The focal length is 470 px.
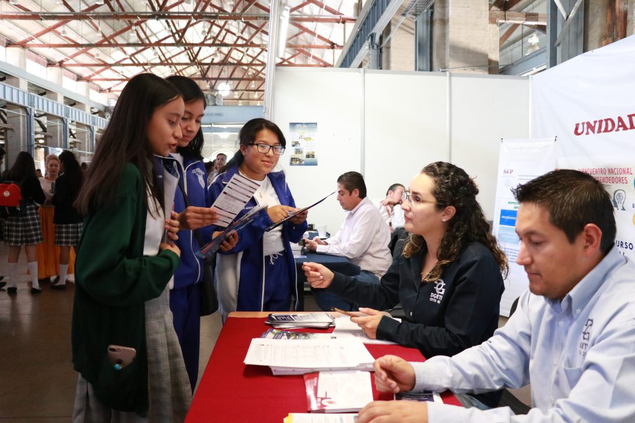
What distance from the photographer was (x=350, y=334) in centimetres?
169

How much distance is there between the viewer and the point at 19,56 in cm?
1455

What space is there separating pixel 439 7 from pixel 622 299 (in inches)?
272

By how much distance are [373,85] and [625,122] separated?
344 cm

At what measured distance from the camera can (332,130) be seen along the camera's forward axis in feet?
19.9

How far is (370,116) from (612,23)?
9.22 feet

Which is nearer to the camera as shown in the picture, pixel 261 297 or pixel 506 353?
pixel 506 353

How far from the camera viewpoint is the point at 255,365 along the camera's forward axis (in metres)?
1.34

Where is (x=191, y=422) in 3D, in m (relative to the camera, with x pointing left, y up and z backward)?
(0.28, -0.46, -1.03)

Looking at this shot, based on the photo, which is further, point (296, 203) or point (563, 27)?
point (296, 203)

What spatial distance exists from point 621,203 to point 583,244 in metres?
2.61

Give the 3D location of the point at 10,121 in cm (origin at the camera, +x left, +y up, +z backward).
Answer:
(827, 244, -1263)

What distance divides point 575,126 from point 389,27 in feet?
19.1

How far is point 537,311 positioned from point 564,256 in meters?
0.26

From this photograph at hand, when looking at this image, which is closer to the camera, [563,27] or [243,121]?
[563,27]

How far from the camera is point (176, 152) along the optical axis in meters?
2.02

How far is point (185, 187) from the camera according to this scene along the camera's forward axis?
1.88 m

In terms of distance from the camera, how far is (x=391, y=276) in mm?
2123

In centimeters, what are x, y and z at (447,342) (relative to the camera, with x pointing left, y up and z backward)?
(-43, -44, -156)

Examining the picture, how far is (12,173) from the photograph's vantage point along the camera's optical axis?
5625mm

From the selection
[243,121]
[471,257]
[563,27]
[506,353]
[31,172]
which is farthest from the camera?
[243,121]

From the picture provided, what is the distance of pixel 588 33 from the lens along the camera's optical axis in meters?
4.49

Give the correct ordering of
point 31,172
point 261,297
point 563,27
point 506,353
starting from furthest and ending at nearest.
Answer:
point 31,172
point 563,27
point 261,297
point 506,353
